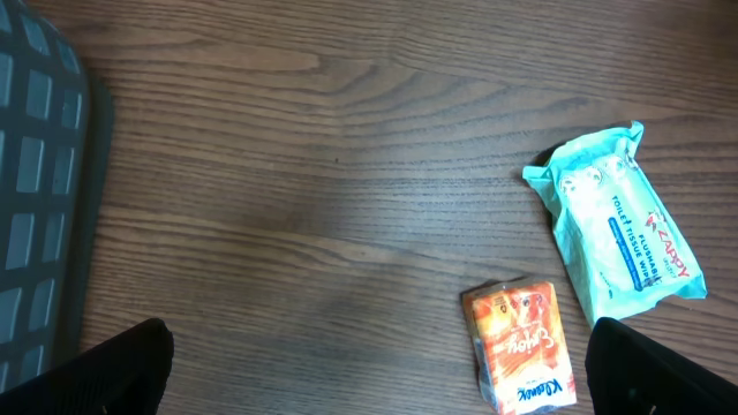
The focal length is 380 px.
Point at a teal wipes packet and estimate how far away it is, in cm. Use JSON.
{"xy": [624, 248], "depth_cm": 22.5}
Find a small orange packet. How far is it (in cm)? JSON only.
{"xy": [511, 309], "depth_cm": 22.3}
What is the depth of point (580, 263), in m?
0.23
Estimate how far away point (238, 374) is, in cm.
24.9
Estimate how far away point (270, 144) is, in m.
0.25
